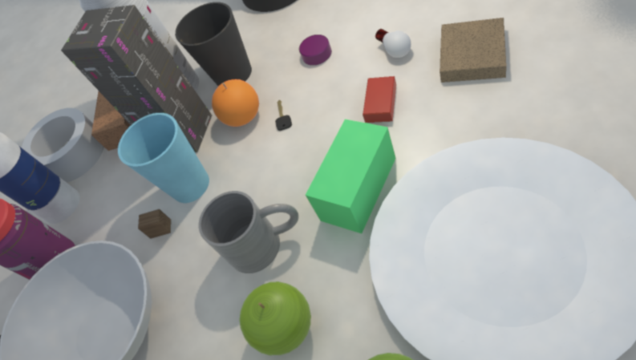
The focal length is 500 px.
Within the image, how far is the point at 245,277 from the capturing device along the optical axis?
57.7 cm

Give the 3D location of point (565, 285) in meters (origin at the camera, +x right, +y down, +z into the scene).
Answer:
(0.234, 0.099, 0.472)

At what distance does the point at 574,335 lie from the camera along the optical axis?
1.446ft

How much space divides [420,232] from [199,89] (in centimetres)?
43.3

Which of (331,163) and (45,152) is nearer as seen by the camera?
(331,163)

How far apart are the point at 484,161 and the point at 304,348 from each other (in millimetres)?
283

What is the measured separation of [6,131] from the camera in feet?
2.840

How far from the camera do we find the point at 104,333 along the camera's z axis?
0.585 m

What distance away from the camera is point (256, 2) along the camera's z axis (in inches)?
32.41

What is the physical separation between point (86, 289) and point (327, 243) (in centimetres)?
30.8

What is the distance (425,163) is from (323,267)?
0.544 feet

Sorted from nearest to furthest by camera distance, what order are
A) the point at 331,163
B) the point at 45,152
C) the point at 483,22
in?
the point at 331,163 → the point at 483,22 → the point at 45,152

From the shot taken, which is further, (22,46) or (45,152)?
(22,46)

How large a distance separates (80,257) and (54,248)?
50 millimetres

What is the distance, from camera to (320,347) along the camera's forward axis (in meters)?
0.509

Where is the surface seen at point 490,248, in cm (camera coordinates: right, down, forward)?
(17.7, 7.1, 51.1)

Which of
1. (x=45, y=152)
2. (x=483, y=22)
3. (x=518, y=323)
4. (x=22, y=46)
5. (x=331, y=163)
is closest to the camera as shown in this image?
(x=518, y=323)

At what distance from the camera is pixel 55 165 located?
2.357 feet

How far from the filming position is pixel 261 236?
1.775 feet

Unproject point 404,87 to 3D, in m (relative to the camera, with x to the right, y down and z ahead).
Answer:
(0.116, -0.123, 0.665)

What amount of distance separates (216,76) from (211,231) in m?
0.274

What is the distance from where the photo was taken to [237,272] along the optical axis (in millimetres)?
584

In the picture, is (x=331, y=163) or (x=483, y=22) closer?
(x=331, y=163)
